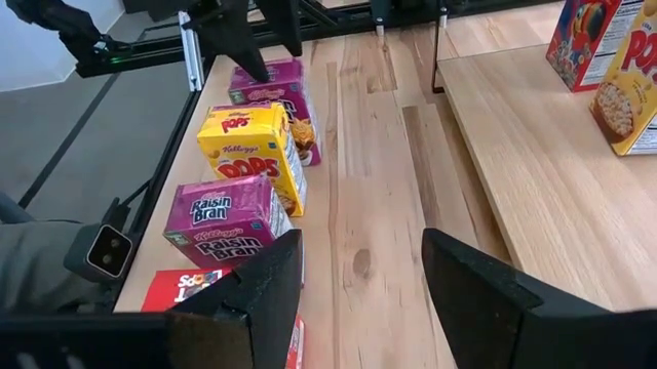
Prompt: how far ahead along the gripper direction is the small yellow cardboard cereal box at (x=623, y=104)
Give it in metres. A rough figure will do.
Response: Around 0.19 metres

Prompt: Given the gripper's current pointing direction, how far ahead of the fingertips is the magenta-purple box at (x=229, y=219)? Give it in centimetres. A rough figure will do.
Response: Around 10 centimetres

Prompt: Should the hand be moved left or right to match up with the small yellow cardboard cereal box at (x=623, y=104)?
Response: Right

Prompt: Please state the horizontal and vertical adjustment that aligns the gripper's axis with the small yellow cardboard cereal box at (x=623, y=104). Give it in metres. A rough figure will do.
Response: Right: 0.24 metres, up: 0.02 metres

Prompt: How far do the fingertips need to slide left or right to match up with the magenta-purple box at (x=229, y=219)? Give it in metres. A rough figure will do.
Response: Left: 0.08 metres

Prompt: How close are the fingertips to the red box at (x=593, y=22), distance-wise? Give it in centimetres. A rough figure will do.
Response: Around 35 centimetres

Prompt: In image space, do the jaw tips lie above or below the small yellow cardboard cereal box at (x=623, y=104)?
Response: Below

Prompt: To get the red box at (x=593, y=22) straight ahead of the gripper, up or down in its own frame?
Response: Up

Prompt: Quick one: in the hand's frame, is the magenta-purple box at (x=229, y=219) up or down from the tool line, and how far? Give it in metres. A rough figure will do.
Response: Down: 0.04 metres

